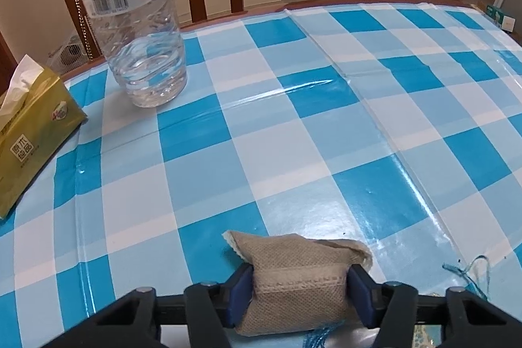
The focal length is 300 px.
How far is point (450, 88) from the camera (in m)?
0.270
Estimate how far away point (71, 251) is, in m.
0.167
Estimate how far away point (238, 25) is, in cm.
29.9
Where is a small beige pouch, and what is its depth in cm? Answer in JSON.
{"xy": [297, 279], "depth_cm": 13.9}
